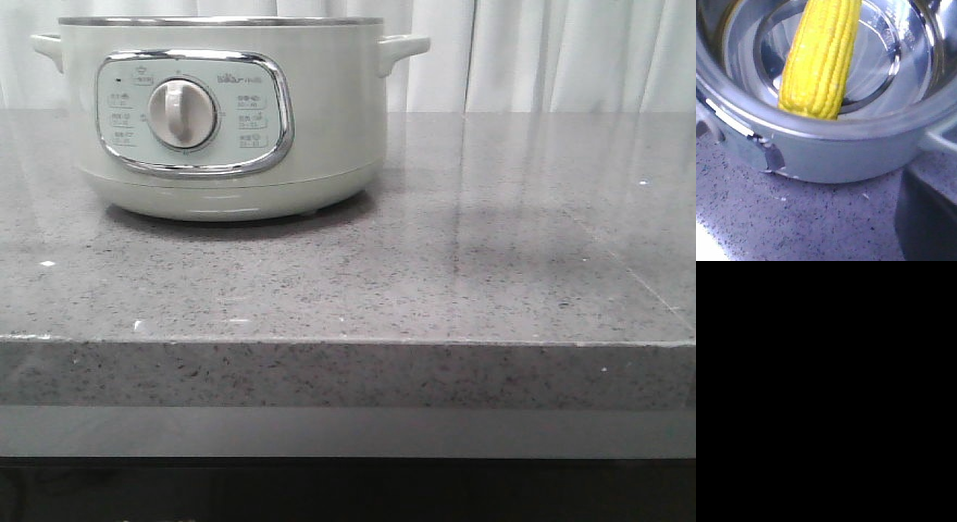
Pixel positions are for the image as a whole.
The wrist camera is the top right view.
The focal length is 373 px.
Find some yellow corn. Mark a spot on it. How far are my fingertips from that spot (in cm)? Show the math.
Where the fingertips would meet: pixel (791, 209), depth ~ 11.7 cm
Yellow corn: pixel (826, 36), depth ~ 29.5 cm
Ahead = object depth - fingertip depth = 29.5 - 11.7 = 17.8 cm
Right of the fingertips ~ 3.2 cm
Down from the fingertips ~ -8.8 cm
Total distance = sqrt(ahead**2 + right**2 + down**2) = sqrt(17.8**2 + 3.2**2 + (-8.8)**2) = 20.1 cm
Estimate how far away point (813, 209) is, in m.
0.34
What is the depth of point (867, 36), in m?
0.36
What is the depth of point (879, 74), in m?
0.34
